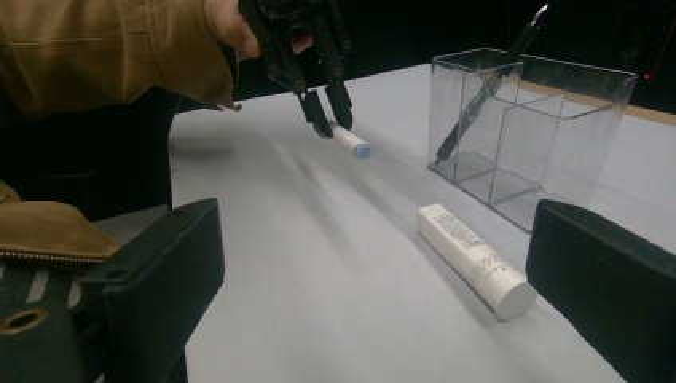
depth order pixel <445, 335> vs pixel <576, 283> - farther ... Pixel <445, 335>.
pixel <204, 120> distance from lens ... 19.7 inches.
pixel <649, 117> z-depth ... 17.4 inches.
